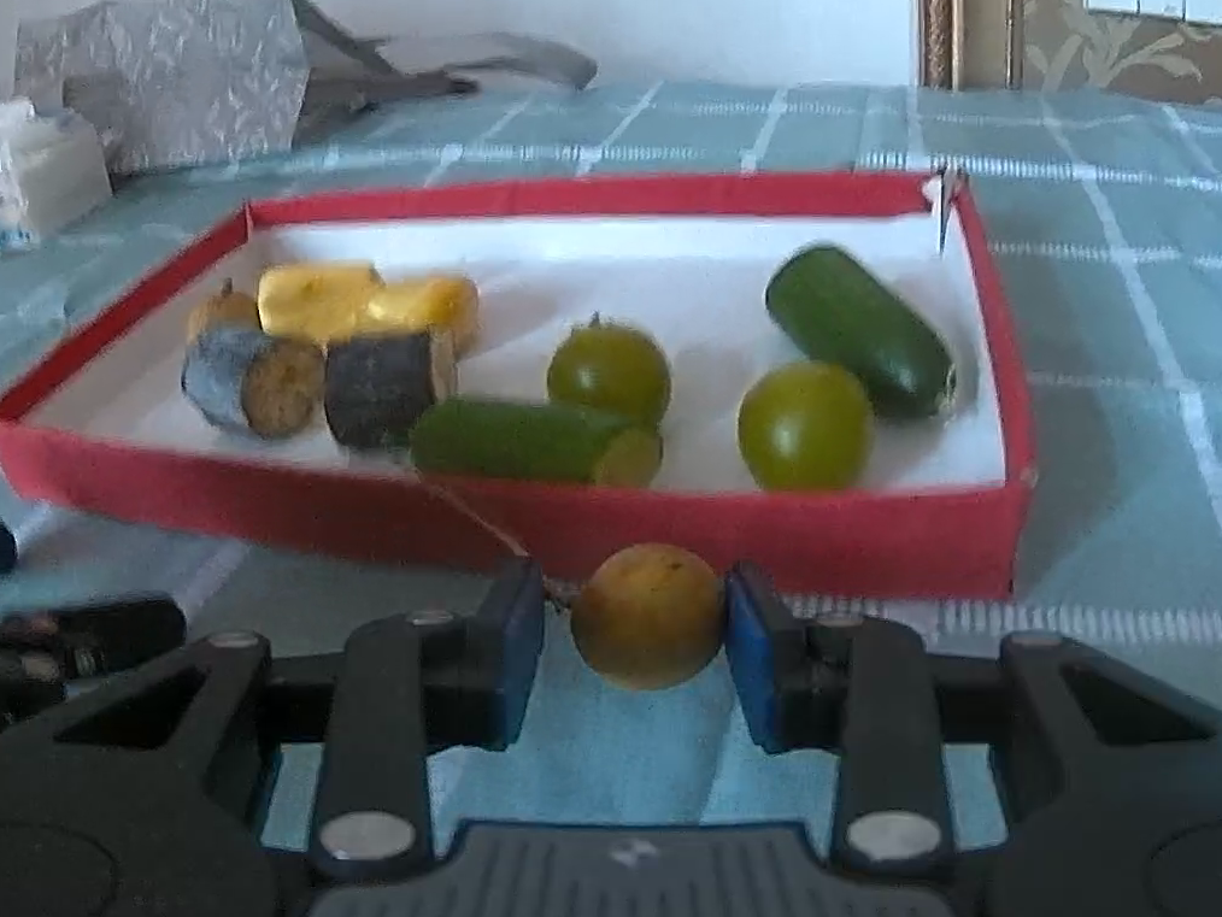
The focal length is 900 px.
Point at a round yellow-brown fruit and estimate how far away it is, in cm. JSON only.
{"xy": [647, 616], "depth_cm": 12.4}
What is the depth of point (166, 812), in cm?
5.4
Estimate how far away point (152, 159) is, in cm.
58.5
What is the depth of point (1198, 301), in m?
0.304
